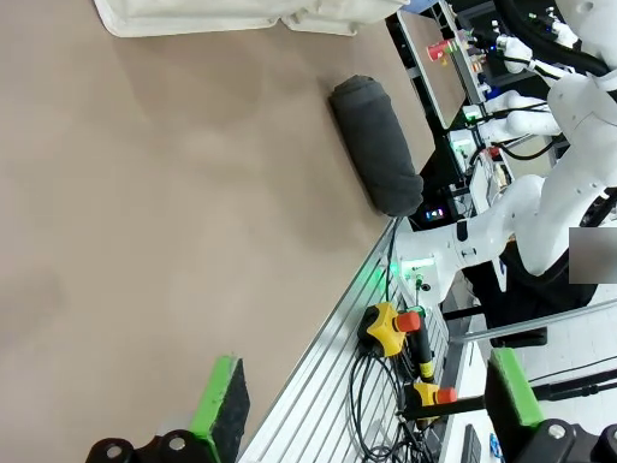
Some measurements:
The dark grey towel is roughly 8 cm across.
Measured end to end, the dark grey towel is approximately 21 cm.
